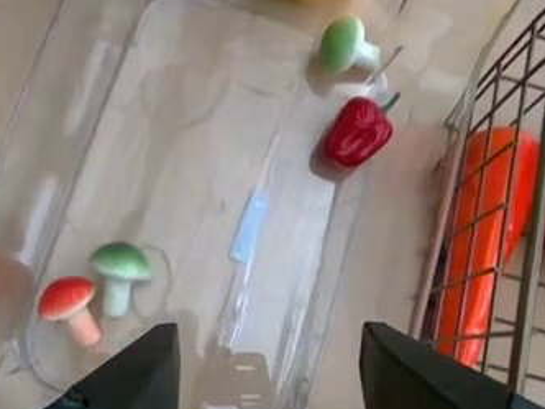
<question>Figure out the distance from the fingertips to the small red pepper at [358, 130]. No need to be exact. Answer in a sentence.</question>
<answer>Measured at the fingertips, my distance to the small red pepper at [358, 130] is 195 mm.</answer>
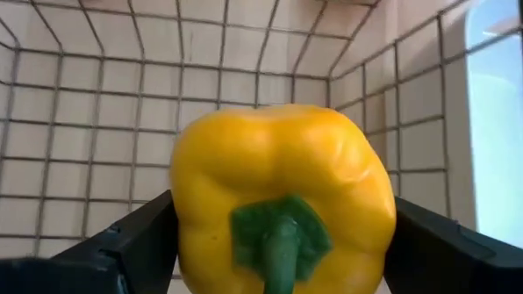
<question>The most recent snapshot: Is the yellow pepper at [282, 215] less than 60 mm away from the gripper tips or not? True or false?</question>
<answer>true</answer>
